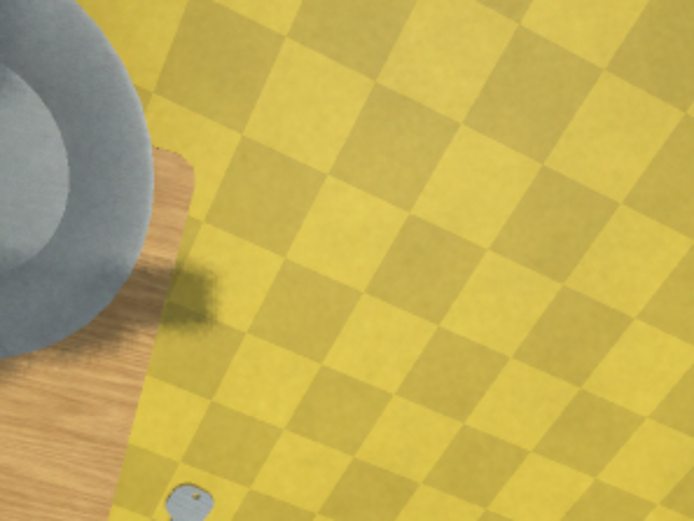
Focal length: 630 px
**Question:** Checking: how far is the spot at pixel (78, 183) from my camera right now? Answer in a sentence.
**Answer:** The spot at pixel (78, 183) appears at a camera distance of 24.7cm.

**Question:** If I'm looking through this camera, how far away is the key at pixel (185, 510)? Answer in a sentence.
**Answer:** The camera sees the key at pixel (185, 510) at a depth of 30.8cm.

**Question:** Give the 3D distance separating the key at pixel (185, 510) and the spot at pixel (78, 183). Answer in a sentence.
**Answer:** The estimated distance from the spot at pixel (78, 183) to the key at pixel (185, 510) is 17.6cm.

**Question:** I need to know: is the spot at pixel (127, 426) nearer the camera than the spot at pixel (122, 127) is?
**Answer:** no

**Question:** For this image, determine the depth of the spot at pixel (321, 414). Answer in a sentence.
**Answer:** From the lens, the spot at pixel (321, 414) is about 30.9cm away.

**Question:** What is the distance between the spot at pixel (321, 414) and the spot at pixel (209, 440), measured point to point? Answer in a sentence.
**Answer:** The spot at pixel (209, 440) lies at a distance from the spot at pixel (321, 414) of about 5.7cm.

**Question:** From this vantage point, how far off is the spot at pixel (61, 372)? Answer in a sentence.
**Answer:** From where the picture was taken, the spot at pixel (61, 372) is about 27.5cm away.

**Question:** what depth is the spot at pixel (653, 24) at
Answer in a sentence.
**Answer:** The camera sees the spot at pixel (653, 24) at a depth of 28.7cm.

